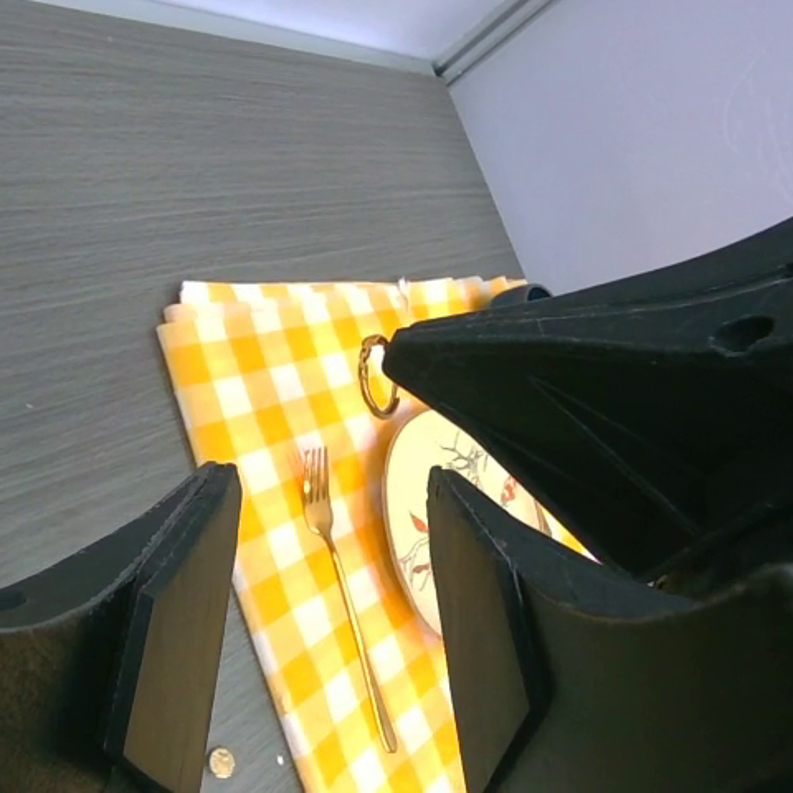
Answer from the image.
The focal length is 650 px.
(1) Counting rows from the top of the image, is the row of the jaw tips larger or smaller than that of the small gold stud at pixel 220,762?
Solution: smaller
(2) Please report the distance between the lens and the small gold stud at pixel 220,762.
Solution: approximately 14.1 in
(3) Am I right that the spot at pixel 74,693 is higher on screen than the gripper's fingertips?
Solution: no
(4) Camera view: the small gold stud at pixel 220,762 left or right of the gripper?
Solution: left
